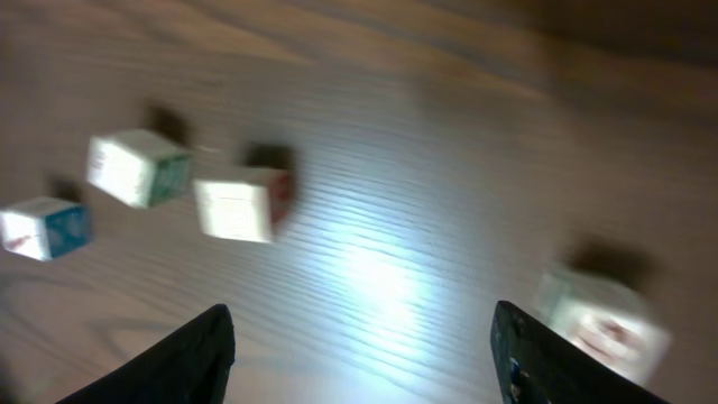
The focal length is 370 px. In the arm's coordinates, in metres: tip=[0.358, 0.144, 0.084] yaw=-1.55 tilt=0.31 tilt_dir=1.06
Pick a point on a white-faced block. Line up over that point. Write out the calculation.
White-faced block: pixel (46, 222)
Where the gripper would land: (406, 221)
Gap right in the image ≈ -0.216 m
Gap up in the image ≈ -0.014 m
Image right, in the arm's axes = (cos(yaw), sin(yaw)) = (cos(-1.55), sin(-1.55)) = (0.021, -1.000)
Image up, in the arm's axes = (-sin(yaw), cos(yaw)) = (1.000, 0.021)
Move = gap right * image right + gap up * image up = -0.216 * (0.021, -1.000) + (-0.014) * (1.000, 0.021) = (-0.019, 0.216) m
Target = tip + move = (0.358, 0.144) + (-0.019, 0.216) = (0.339, 0.360) m
Distance to move = sqrt((-0.019)^2 + 0.216^2) = 0.217 m
Lined up already (within 0.02 m)? 0.217 >= 0.02, so no
